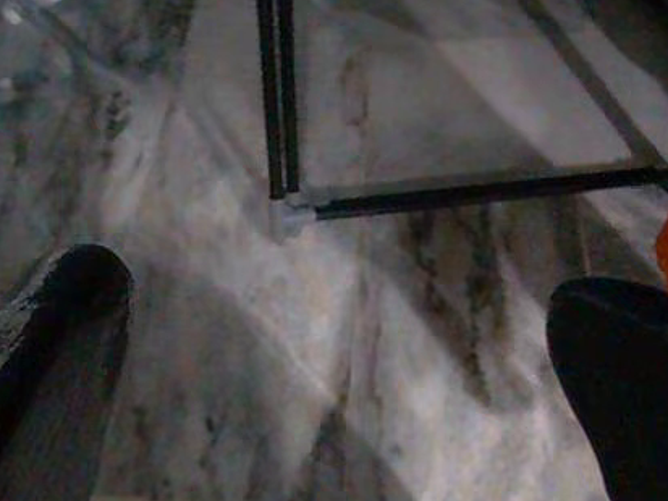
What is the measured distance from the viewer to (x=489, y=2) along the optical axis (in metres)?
1.053

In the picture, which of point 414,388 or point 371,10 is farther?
point 371,10

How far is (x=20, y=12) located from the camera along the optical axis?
0.759m

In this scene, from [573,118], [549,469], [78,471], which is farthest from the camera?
[573,118]

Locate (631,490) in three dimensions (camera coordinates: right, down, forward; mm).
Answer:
(37, 30, 83)

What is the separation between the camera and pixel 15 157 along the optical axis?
2.745 ft

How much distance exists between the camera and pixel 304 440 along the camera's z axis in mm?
680

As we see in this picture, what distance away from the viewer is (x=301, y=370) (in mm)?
719

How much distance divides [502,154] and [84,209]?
1.813 ft

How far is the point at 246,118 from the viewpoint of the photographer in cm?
89.4

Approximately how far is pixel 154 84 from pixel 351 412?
0.536 meters

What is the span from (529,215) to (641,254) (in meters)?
0.144

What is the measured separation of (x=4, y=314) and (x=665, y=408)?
0.075 m

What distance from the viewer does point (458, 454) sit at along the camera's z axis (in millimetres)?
684

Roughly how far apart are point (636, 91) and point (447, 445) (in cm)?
61.9

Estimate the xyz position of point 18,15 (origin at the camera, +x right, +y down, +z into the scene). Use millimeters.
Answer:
(-394, -295, 795)

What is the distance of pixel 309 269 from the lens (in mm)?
785

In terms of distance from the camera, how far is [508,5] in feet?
3.453

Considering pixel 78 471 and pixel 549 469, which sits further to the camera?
pixel 549 469

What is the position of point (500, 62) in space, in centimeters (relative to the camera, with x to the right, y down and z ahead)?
(24.6, -28.0, 98.5)

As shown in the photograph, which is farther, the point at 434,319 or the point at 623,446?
the point at 434,319

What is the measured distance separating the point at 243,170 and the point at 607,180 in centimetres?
46.6

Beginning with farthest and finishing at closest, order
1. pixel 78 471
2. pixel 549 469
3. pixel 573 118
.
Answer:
pixel 573 118
pixel 549 469
pixel 78 471
